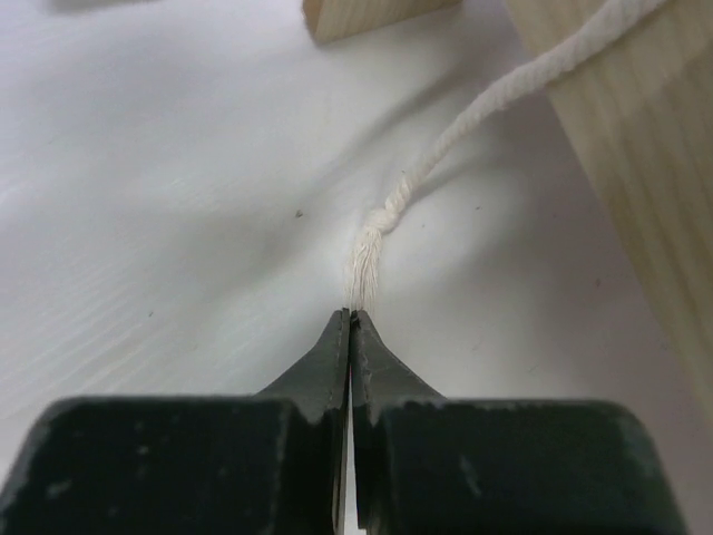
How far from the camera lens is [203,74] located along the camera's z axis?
0.484 ft

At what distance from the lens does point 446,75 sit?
172 mm

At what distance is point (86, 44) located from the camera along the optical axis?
139mm

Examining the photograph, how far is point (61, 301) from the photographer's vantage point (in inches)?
5.13

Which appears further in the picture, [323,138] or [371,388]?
[323,138]

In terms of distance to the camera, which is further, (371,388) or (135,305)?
(135,305)

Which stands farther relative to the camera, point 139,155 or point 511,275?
point 511,275

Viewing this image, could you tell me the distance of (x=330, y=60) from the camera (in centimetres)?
16.0

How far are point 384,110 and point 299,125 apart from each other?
33 mm

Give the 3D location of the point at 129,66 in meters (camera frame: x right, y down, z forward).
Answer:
(-0.075, -0.067, 0.142)

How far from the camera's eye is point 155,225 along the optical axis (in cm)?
13.9

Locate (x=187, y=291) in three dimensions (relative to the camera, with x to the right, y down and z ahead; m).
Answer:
(-0.054, 0.007, 0.139)

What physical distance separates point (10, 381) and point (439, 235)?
0.14 m

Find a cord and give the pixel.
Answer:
(361, 273)

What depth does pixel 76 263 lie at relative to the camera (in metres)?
0.13

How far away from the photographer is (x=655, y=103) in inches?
2.97

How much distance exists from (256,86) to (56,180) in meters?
0.07

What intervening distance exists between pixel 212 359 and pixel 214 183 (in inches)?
2.28
